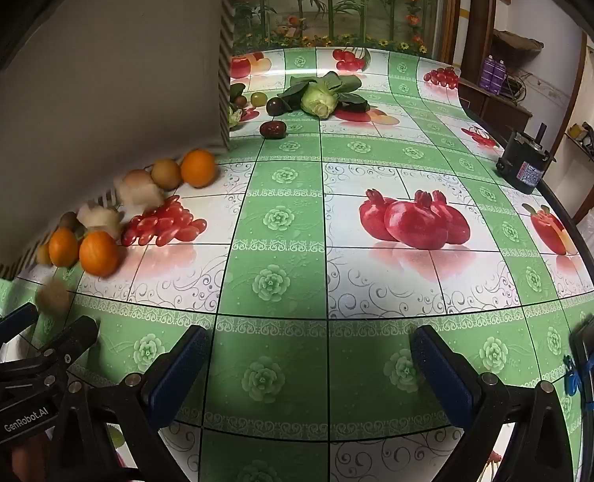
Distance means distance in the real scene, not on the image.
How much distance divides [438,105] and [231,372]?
504 millimetres

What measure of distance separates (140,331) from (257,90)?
42.9 centimetres

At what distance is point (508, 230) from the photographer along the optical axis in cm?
15.0

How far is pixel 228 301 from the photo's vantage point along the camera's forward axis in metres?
0.125

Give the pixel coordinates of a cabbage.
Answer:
(319, 99)

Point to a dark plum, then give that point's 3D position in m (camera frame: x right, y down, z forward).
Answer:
(276, 105), at (-0.028, -0.176, 0.279)

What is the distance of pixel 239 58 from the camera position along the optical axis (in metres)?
0.367

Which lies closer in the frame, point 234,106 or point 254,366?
point 254,366

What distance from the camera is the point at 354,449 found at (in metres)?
0.073

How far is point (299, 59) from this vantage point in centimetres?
36.4

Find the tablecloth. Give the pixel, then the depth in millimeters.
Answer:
(272,282), 131 millimeters

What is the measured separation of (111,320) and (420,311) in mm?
187

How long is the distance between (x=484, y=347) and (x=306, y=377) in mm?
101

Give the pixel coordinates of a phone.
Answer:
[592, 361]

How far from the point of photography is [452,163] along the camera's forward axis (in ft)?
0.699

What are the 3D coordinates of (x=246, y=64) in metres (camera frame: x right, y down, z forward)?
(-0.102, -0.344, 0.375)

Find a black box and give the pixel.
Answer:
(521,170)

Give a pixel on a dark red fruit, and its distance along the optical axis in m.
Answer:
[272,129], 0.228 m

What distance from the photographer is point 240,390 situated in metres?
0.094

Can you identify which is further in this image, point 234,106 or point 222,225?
point 234,106

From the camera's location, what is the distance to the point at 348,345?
0.106m

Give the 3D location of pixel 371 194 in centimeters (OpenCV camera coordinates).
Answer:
(5.6, -3.6, 17.7)

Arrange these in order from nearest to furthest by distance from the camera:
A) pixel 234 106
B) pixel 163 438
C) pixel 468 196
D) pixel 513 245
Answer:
pixel 163 438, pixel 513 245, pixel 468 196, pixel 234 106
